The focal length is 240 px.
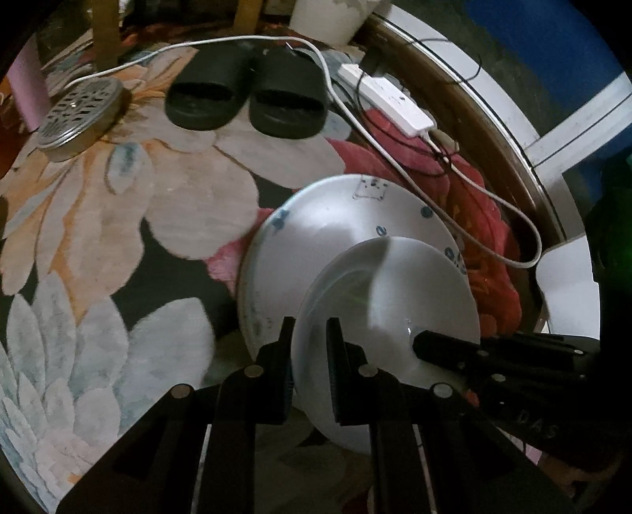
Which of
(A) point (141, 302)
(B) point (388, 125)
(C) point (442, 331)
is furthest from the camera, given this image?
(B) point (388, 125)

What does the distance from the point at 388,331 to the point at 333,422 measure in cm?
7.1

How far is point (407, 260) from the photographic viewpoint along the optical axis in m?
0.128

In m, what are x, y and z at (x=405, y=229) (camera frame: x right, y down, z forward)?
(0.082, -0.031, 0.209)

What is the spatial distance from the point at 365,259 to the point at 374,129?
27.9 centimetres

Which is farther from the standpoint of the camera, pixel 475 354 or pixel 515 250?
pixel 515 250

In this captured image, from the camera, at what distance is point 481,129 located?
0.359m

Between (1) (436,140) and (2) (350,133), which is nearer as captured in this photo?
(2) (350,133)

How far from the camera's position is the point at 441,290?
129 millimetres

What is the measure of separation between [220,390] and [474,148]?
571 millimetres

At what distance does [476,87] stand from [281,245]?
0.548 m

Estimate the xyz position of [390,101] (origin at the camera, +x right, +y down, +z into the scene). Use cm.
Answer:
(12.2, -26.3, 31.7)

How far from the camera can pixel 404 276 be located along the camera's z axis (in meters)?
0.135

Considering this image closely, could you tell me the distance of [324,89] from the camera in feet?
0.846

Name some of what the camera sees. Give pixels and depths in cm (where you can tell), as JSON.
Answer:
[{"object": "white power strip", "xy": [390, 99], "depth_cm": 32.0}, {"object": "floral rug", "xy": [118, 237], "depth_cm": 16.1}, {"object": "larger white plate", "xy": [327, 229], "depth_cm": 18.9}, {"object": "plain white plate", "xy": [395, 300], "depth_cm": 14.5}, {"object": "round perforated metal tin", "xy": [79, 115]}]

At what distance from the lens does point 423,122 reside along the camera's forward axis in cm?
33.1

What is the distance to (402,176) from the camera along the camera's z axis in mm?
296

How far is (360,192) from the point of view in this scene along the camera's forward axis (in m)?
0.192
